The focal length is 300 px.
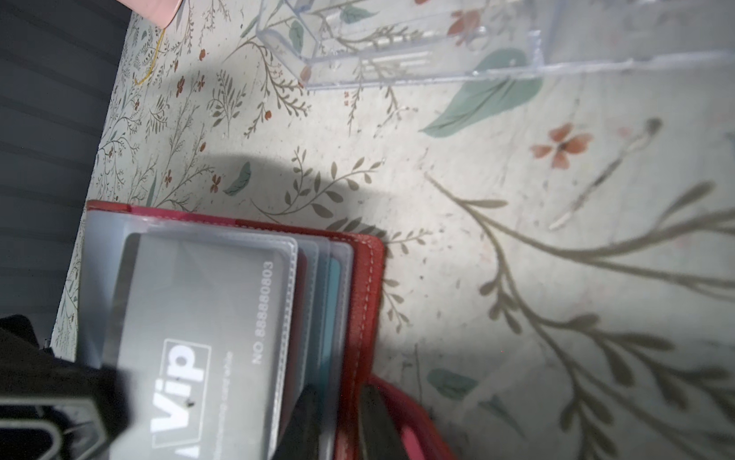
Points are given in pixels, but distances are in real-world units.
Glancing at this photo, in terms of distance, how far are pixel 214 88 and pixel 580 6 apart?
8.22 inches

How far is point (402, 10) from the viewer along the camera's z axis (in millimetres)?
116

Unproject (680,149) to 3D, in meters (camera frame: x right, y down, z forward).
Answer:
(0.064, -0.015, 0.067)

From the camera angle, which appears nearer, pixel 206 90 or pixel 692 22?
pixel 692 22

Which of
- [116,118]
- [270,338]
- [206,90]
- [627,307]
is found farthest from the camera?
[116,118]

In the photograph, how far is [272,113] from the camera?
0.157m

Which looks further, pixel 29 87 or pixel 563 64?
pixel 29 87

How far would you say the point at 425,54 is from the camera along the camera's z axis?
0.350 feet

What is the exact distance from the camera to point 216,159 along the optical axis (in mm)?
188

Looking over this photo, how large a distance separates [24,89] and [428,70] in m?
0.588

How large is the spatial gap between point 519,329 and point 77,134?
624 millimetres

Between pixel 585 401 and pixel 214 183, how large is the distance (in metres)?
0.195

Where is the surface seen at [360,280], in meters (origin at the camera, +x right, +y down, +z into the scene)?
(-0.003, 0.016, 0.100)

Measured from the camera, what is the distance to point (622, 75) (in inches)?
2.94

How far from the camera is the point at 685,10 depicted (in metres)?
0.070

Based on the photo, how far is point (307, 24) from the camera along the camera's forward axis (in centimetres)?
15.0

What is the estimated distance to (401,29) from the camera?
11.5 centimetres

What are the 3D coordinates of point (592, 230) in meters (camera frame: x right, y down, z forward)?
(0.051, 0.000, 0.073)

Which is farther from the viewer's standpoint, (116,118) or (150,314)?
(116,118)

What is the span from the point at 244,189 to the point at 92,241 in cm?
7.1

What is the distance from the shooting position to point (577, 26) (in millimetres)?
82

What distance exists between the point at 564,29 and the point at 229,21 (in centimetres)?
21.6

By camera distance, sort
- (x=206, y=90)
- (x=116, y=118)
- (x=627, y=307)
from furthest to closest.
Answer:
(x=116, y=118), (x=206, y=90), (x=627, y=307)
